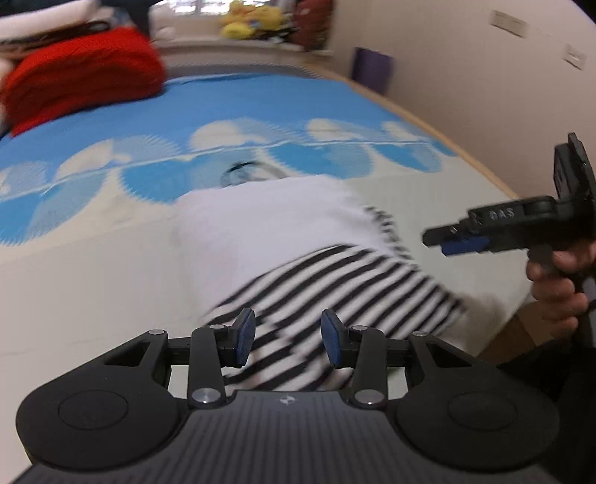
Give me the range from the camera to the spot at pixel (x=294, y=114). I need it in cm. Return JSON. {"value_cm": 75.0}
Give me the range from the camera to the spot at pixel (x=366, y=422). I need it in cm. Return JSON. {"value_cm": 5.1}
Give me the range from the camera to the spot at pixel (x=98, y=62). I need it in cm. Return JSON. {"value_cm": 51.4}
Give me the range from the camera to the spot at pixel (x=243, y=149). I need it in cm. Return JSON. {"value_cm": 55.3}
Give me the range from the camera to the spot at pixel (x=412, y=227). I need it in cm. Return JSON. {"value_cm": 46.5}
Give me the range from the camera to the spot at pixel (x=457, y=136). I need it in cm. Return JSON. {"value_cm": 106.7}
